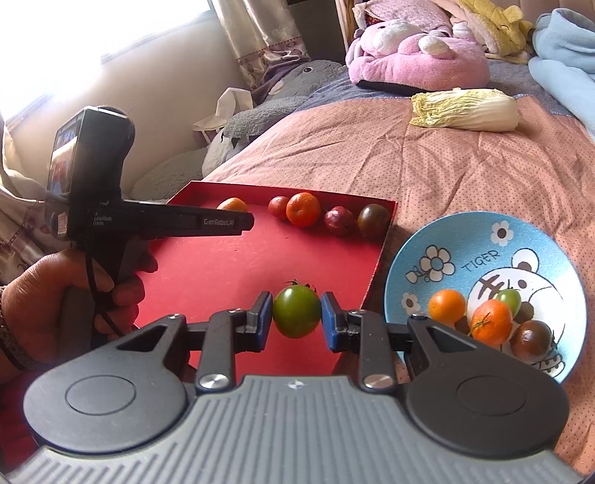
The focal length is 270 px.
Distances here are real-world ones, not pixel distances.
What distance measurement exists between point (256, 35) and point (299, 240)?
153.1cm

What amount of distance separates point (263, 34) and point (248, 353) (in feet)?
5.282

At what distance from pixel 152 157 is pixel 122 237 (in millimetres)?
1252

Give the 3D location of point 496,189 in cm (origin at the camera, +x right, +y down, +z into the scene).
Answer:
(25.8, -5.6, 28.9)

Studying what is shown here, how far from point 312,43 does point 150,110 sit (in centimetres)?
99.5

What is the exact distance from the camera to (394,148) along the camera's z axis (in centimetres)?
41.3

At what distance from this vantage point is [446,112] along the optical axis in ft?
1.328

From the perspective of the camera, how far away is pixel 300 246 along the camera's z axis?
1.040 feet

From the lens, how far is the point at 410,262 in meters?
0.249

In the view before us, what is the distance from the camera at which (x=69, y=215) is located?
115 mm

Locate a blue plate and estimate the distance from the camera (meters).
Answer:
(465, 246), 0.254 meters

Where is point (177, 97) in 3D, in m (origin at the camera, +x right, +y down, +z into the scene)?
(-0.616, -0.700, 1.222)

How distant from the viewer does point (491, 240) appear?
0.245 metres

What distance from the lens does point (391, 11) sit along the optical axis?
88.5cm

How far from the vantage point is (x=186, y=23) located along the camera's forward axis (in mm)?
1102

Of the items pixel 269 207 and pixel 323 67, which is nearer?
pixel 269 207

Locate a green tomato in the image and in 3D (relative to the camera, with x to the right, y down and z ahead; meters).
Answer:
[296, 311], at (0.000, 0.036, 0.124)

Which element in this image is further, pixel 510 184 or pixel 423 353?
pixel 510 184

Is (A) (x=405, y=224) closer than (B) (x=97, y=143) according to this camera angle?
No
